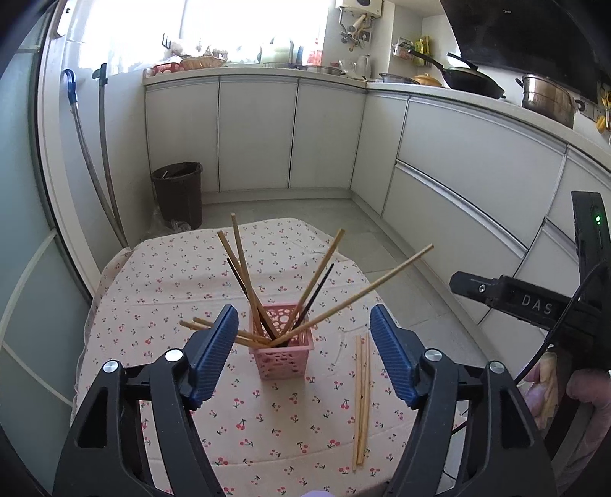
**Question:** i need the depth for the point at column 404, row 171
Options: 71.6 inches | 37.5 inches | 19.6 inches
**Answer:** 37.5 inches

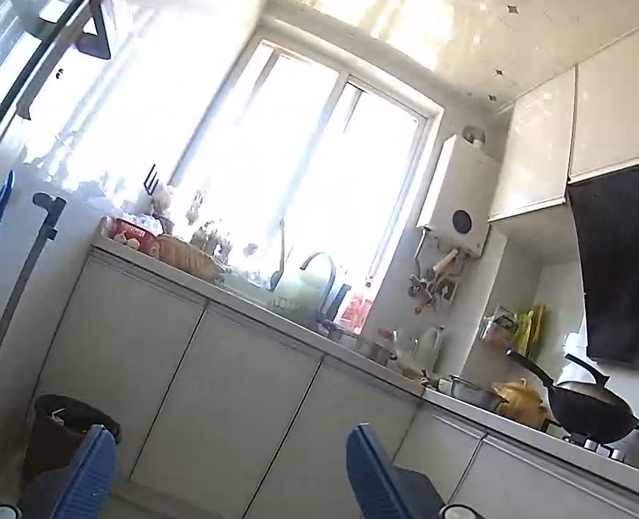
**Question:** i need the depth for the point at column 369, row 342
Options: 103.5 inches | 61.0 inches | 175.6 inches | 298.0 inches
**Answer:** 61.0 inches

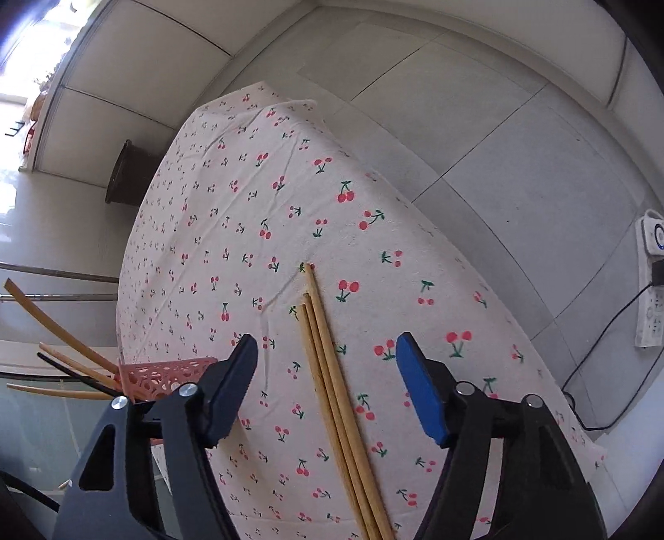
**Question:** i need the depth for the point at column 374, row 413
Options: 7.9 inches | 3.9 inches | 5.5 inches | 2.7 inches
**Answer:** 5.5 inches

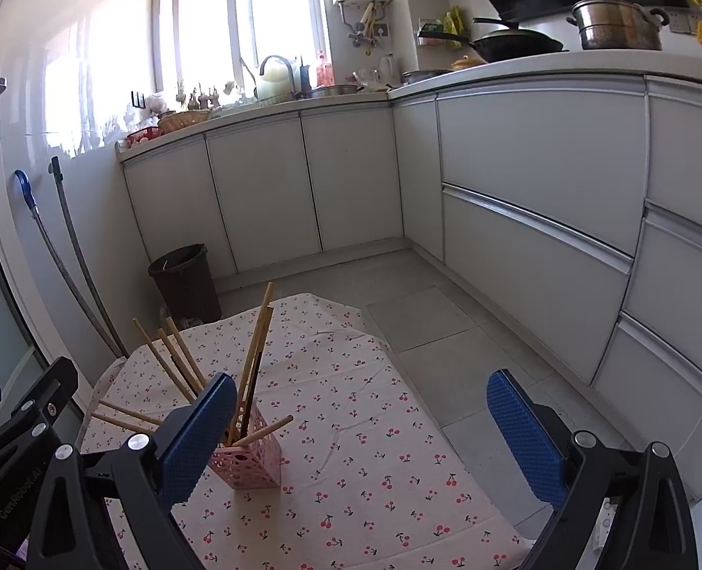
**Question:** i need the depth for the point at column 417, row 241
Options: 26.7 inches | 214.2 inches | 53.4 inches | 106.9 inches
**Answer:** 53.4 inches

